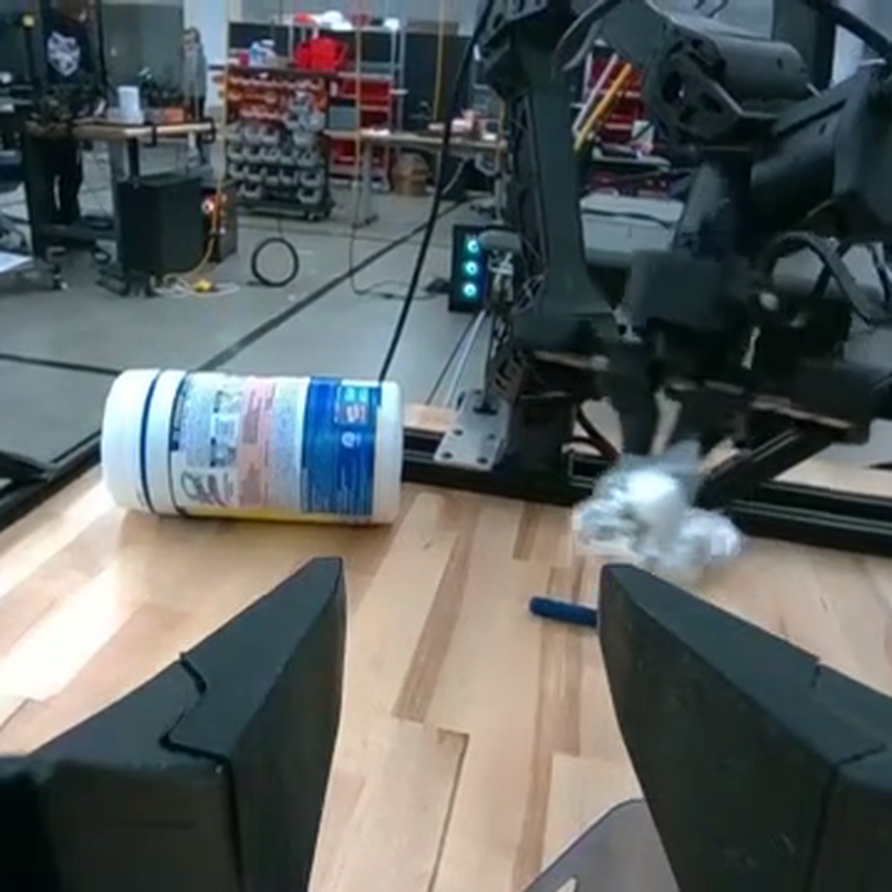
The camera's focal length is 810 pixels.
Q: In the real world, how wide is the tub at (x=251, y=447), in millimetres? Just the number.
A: 99
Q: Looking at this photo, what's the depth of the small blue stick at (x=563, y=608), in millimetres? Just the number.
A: 519
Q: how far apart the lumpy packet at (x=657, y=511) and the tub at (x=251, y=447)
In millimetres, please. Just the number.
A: 281
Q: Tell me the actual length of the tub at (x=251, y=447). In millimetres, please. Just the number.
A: 205
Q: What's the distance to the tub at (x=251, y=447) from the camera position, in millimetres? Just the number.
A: 557
